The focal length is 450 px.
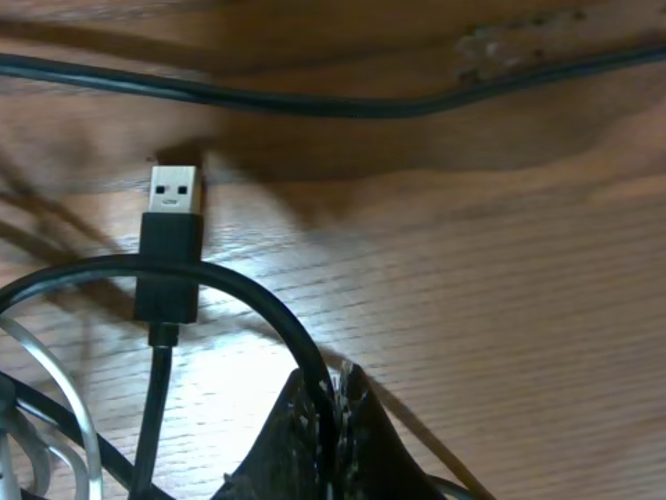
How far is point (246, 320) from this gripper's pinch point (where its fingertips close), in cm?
4.9

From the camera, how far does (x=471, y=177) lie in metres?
0.13

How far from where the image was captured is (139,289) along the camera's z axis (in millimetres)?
113

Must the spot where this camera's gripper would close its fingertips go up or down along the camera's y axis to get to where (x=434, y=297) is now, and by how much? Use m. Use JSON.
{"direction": "up", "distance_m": 0.019}

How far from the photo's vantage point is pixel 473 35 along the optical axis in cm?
11.5

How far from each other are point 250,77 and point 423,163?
0.05 meters

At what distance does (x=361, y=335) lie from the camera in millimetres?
144

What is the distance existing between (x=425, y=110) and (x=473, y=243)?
4.3cm

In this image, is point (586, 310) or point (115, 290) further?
point (586, 310)

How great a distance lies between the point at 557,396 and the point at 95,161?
168 millimetres

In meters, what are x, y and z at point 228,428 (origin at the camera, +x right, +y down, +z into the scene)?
(-0.035, 0.060, 0.150)

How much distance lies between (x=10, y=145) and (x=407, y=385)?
13.6cm

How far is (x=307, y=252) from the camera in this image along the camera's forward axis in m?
0.13

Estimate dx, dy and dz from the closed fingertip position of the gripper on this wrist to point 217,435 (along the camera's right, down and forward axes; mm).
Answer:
(-35, 28, 56)

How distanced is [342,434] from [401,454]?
0.02 m

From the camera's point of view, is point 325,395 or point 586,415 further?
point 586,415

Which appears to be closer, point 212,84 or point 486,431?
point 212,84

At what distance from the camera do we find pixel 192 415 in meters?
0.15

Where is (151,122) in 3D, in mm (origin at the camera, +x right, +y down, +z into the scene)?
(-46, -32, 112)

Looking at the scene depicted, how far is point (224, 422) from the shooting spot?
0.15m

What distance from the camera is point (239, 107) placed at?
11.3 centimetres

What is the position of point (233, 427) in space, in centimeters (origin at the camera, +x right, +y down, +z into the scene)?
(-3.3, 6.0, 15.0)

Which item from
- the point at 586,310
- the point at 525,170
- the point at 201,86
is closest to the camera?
the point at 201,86

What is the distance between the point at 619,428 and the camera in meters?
0.17

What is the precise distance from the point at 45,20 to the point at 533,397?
7.28 inches

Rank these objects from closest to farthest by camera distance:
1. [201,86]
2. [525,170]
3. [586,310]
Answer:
[201,86] → [525,170] → [586,310]

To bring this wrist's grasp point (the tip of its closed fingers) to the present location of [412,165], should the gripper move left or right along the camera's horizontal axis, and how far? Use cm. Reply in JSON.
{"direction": "right", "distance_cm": 2.6}
